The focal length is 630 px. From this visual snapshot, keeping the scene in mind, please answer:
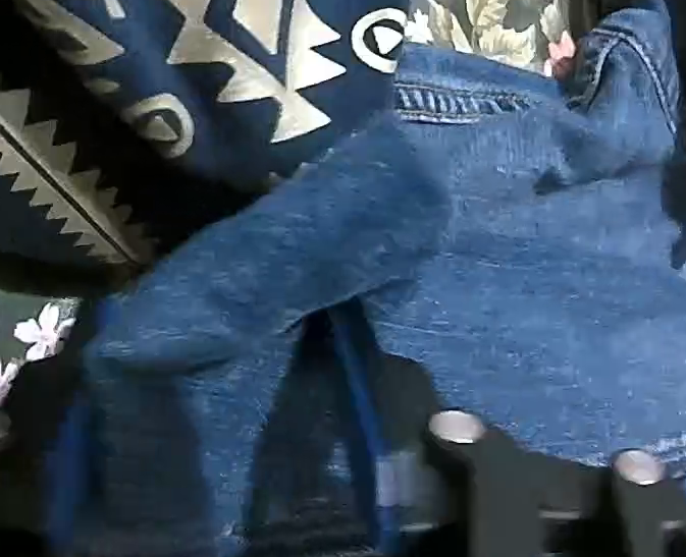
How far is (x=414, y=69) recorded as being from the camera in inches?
6.55

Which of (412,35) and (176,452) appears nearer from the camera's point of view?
(176,452)

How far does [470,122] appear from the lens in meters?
0.163

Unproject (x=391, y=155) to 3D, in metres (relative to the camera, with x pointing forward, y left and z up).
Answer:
(0.096, -0.008, 0.019)

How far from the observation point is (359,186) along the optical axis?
93mm

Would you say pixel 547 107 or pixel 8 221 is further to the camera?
pixel 547 107

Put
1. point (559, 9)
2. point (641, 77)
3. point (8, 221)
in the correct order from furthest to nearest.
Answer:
point (559, 9), point (641, 77), point (8, 221)

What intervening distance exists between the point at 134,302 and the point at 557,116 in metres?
0.134

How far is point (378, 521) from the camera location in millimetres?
74

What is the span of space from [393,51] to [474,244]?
6.3 centimetres

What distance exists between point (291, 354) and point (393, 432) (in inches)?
1.07

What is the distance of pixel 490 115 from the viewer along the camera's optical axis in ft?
0.546

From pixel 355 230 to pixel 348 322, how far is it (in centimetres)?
1.7

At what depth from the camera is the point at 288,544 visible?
0.361 feet

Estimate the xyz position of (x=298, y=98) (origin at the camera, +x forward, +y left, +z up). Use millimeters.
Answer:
(92, 7, 27)

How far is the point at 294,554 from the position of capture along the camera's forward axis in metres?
0.110

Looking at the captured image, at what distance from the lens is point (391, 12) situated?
0.100 metres

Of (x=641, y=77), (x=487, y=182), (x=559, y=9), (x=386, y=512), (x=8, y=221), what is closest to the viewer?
(x=386, y=512)

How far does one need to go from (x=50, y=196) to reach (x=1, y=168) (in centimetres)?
1.1

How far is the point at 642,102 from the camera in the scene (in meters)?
0.181

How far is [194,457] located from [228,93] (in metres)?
0.056

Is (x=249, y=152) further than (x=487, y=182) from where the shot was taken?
No

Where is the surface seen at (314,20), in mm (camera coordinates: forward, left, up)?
(92, 4, 40)
